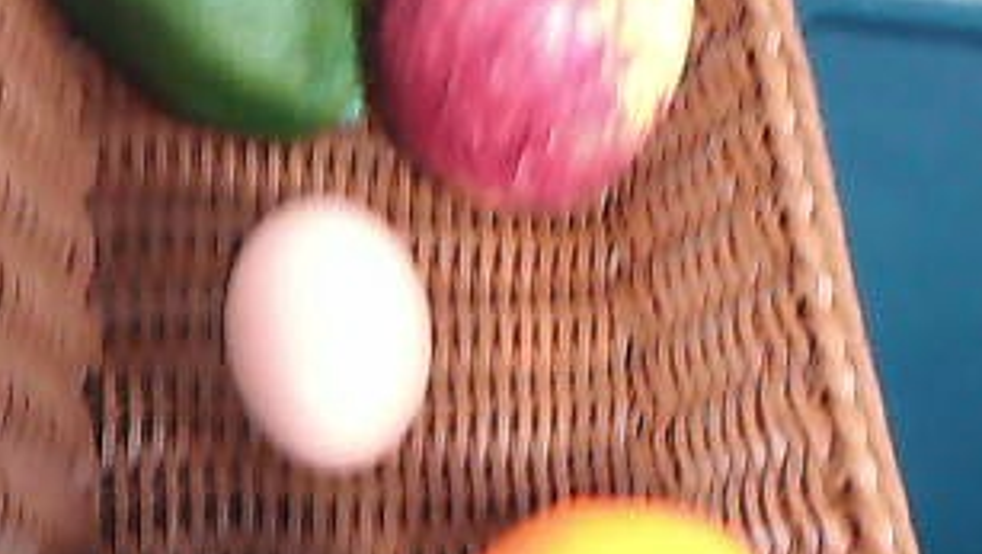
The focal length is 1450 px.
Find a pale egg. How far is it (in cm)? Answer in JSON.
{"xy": [327, 328], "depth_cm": 29.8}
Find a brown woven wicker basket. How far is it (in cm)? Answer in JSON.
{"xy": [788, 411], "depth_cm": 32.9}
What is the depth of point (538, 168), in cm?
33.2
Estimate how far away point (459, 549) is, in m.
0.34
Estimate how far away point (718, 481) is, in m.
0.34
